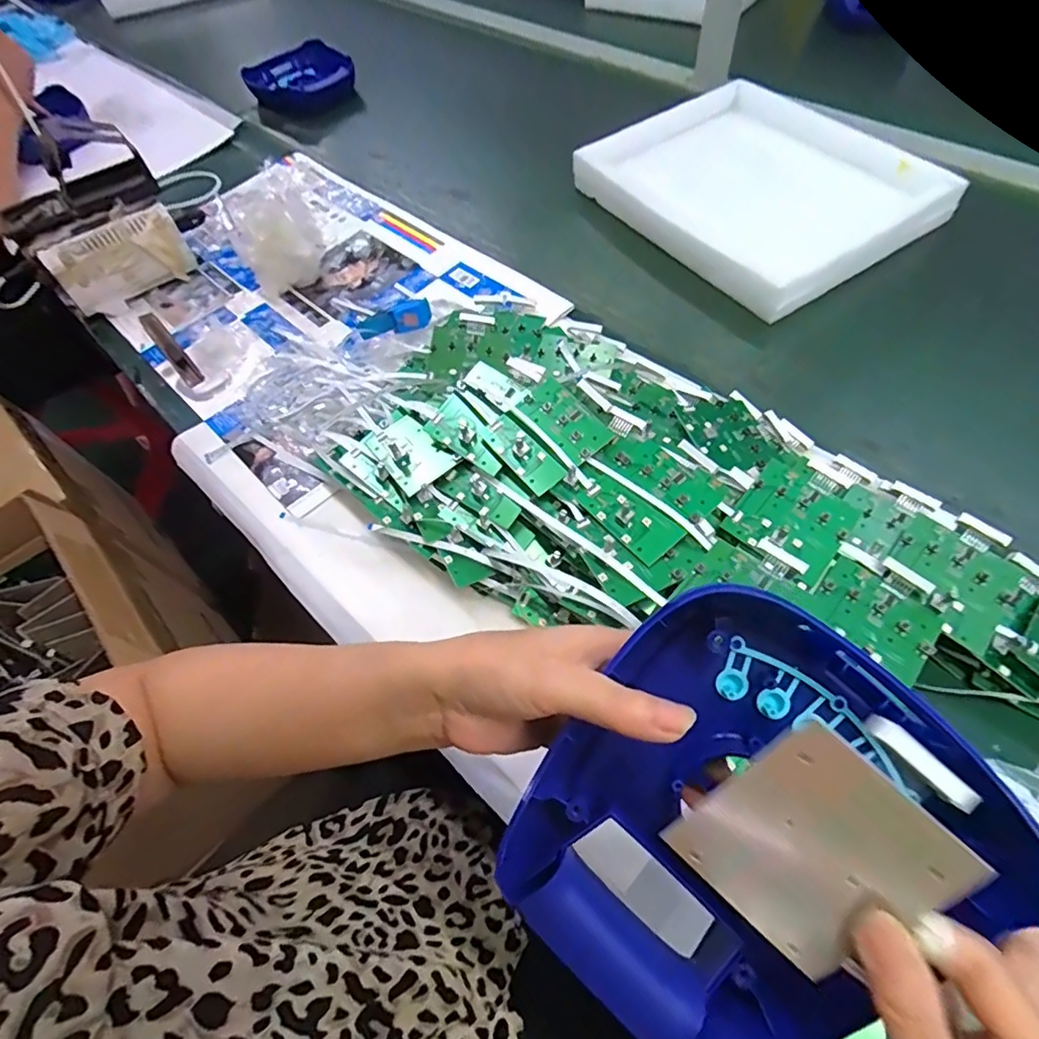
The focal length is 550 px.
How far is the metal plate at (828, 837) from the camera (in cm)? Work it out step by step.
Opposite edges: (772, 742), (948, 910)
True size ≈ 8.9 cm
Size in the image = √((948 − 772)² + (910 − 742)²) = 243 px
Depth = focal length × true size ÷ size in the image = 550 × 8.9 ÷ 243 = 20.1 cm
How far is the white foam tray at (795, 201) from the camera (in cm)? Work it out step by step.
Opposite edges: (574, 152), (967, 184)
True size ≈ 48.8 cm
Size in the image = √((967 − 574)² + (184 − 152)²) = 394 px
Depth = focal length × true size ÷ size in the image = 550 × 48.8 ÷ 394 = 68.1 cm
